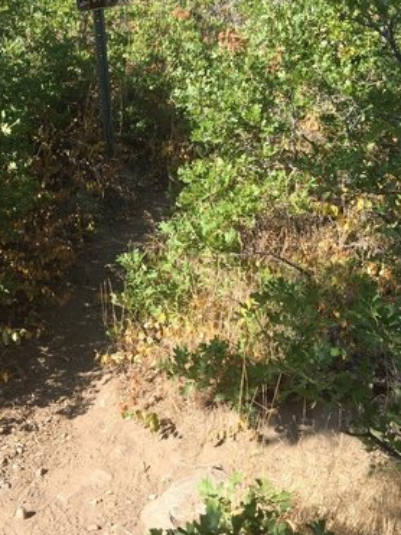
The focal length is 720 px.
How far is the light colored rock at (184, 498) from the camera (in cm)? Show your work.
Edges: (143, 528), (224, 472)
Real size ≈ 44.4 cm
Apparent size = √((224 - 143)² + (528 - 472)²) = 98 px
Depth = focal length · real size / apparent size = 720 · 44.4 / 98 = 326.2 cm
